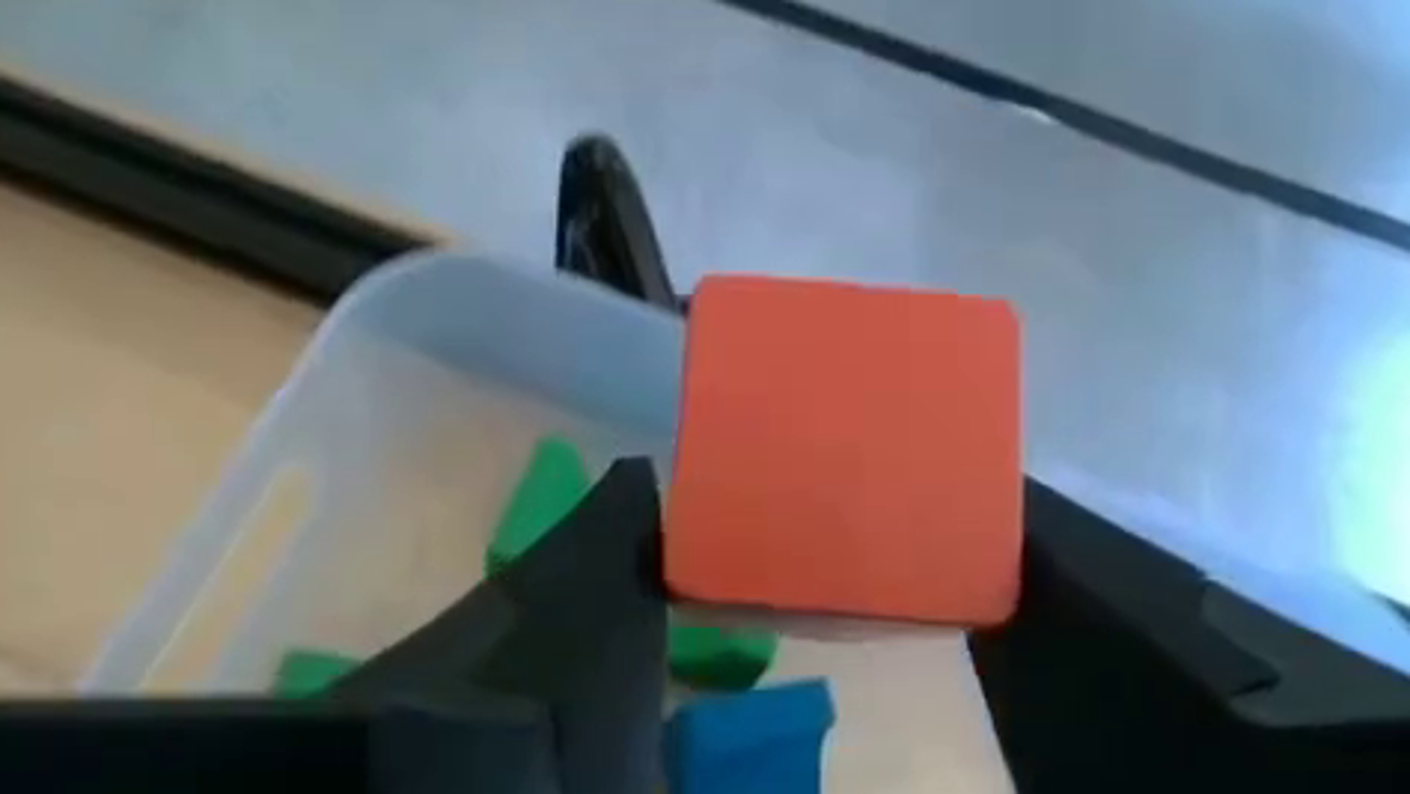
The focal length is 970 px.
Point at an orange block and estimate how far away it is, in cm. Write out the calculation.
Pixel: (849, 456)
Opposite edges: (680, 436), (1018, 464)
Span in the image = sqrt((1018 - 680)**2 + (464 - 436)**2) = 339 px
Physical span ~ 3.0 cm
Depth = focal length * physical span / span in the image = 970 * 3.0 / 339 = 8.6 cm
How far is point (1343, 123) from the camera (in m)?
1.829
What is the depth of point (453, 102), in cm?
144.0
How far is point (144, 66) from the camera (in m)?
1.371
